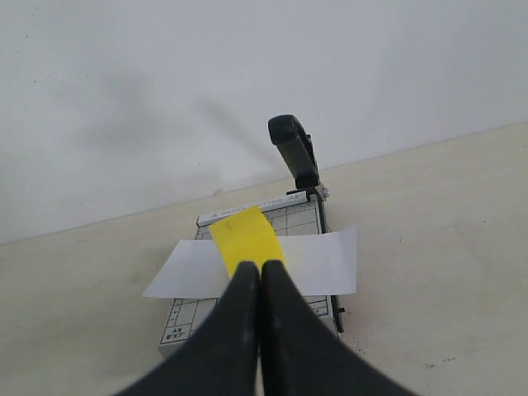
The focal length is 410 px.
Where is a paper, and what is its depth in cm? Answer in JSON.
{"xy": [244, 237], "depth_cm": 41.7}
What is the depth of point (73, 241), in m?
0.766
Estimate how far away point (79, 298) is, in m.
0.594
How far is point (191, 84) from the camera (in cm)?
63.0
